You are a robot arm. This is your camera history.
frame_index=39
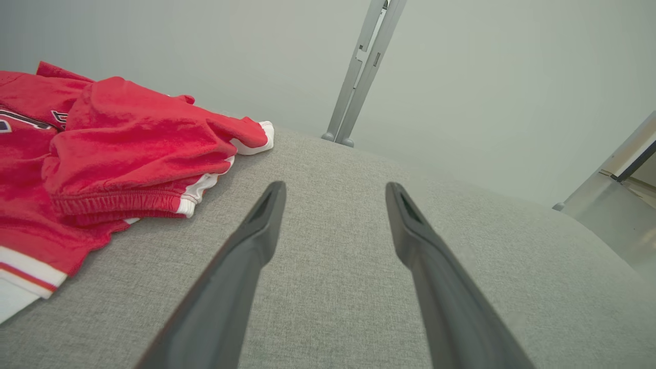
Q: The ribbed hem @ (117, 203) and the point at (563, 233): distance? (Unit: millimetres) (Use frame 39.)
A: 660
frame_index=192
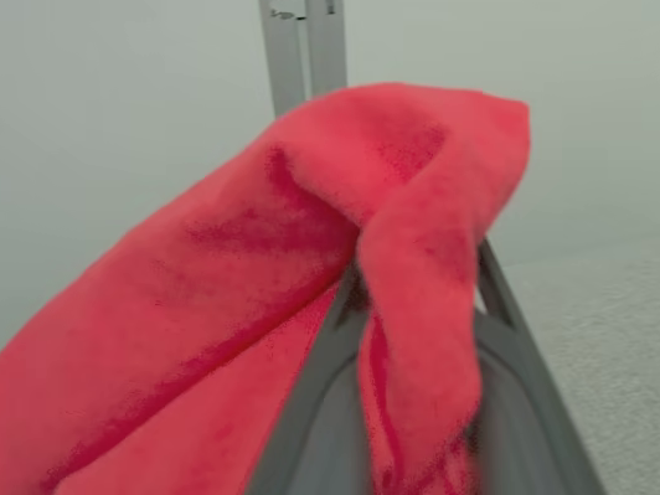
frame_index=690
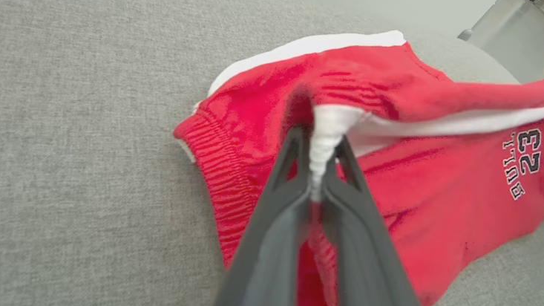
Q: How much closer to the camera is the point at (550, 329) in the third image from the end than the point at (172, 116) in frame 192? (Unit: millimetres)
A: 347
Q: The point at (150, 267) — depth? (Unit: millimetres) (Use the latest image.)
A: 152
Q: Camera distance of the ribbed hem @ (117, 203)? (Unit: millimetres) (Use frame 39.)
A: 175
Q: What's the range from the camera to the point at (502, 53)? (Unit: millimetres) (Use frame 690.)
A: 2433
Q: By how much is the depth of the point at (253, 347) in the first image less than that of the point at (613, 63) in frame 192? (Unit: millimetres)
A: 506
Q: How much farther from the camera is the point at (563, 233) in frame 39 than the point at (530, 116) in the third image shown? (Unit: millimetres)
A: 214
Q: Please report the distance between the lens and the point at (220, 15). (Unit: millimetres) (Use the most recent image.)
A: 274
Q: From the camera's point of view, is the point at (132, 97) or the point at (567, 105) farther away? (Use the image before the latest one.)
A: point at (567, 105)
